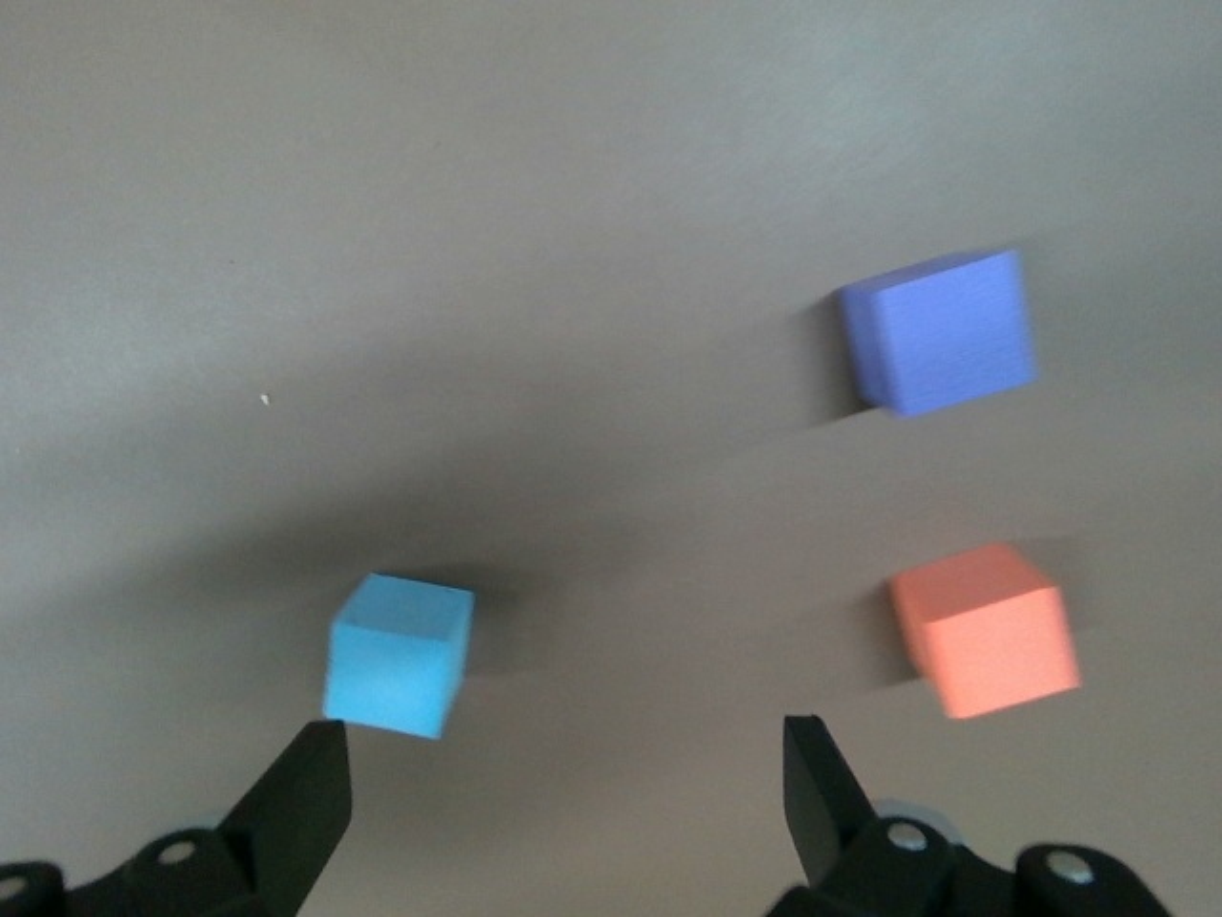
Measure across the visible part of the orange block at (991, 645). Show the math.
Real span: about 8.2 cm
Edges: (963, 554), (1010, 706)
Apparent span = sqrt((1010 - 963)^2 + (706 - 554)^2) = 159 px
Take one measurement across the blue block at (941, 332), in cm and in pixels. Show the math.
Real span: about 7.8 cm
Edges: (852, 352), (1024, 315)
Apparent span = sqrt((1024 - 852)^2 + (352 - 315)^2) = 176 px
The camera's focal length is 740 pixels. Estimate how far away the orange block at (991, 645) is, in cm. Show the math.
Distance = focal length * real span / apparent span = 740 * 8.2 / 159 = 38.2 cm
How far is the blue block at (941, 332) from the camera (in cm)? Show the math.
Distance = focal length * real span / apparent span = 740 * 7.8 / 176 = 32.8 cm
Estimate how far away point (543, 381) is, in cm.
39.4
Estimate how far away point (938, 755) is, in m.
0.457
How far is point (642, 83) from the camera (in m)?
0.352
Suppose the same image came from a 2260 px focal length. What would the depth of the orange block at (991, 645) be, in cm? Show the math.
Distance = focal length * real span / apparent span = 2260 * 8.2 / 159 = 116.6 cm
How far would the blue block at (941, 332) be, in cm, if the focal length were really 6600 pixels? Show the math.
Distance = focal length * real span / apparent span = 6600 * 7.8 / 176 = 292.5 cm
